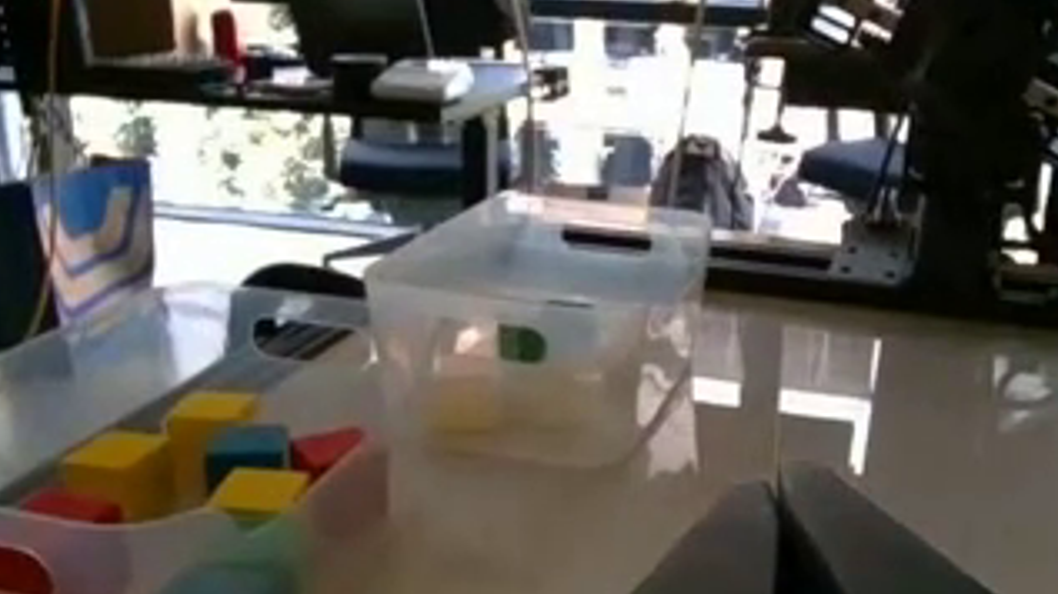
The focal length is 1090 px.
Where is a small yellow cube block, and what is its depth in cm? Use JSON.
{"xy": [261, 492], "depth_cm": 39.6}
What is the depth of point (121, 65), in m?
2.262
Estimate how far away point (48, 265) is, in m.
2.741
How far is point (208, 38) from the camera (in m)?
2.548
